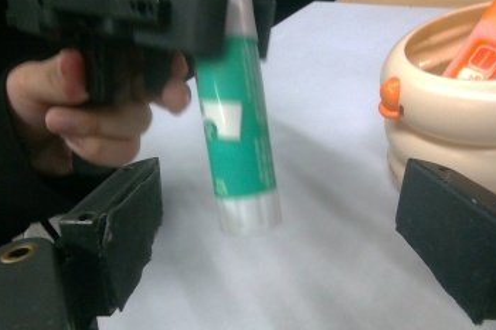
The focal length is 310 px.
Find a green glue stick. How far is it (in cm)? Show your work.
Pixel: (230, 72)
Edges: (203, 116), (265, 108)
Apparent size = sqrt((265 - 203)^2 + (116 - 108)^2) = 63 px
True size: about 2.3 cm
Depth = focal length * true size / apparent size = 310 * 2.3 / 63 = 11.3 cm
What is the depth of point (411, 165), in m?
0.088
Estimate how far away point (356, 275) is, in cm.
19.0
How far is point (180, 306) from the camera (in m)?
0.217
